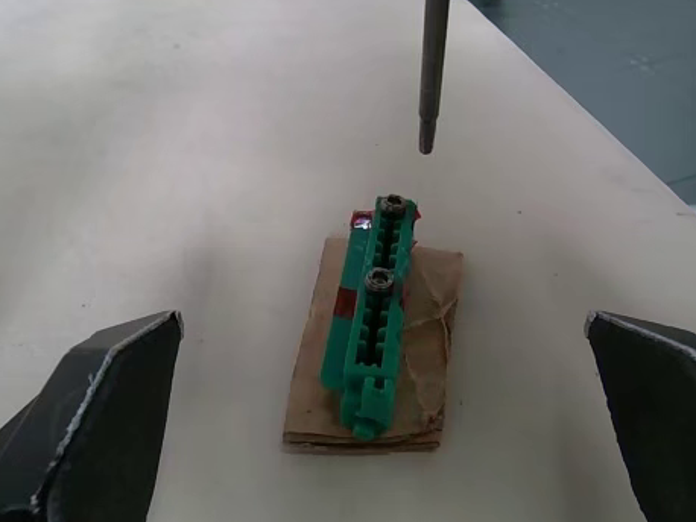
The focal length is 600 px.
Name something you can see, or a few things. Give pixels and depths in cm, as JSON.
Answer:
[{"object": "small green block", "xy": [373, 317], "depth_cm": 10.6}, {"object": "brown card", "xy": [424, 374], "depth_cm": 10.8}]

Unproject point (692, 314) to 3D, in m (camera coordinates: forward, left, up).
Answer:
(0.119, -0.069, -0.011)

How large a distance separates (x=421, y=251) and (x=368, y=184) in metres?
0.028

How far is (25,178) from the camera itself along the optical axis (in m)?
0.159

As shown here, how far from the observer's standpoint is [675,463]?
2.90 inches

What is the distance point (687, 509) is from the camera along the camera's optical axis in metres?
0.071

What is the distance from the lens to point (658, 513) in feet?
0.249

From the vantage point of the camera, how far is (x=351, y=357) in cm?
9.9

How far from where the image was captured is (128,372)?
0.076 metres

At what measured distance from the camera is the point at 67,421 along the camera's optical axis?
6.3cm

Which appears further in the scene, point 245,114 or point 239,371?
point 245,114

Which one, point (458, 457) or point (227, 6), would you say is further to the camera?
point (227, 6)

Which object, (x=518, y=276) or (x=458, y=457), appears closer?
(x=458, y=457)

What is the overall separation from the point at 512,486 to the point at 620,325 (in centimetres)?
3.1

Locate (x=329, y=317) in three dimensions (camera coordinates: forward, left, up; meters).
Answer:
(0.118, 0.004, -0.011)

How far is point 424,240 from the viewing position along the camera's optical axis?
0.452 feet

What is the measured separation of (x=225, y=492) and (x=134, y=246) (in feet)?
0.220

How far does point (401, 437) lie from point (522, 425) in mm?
21
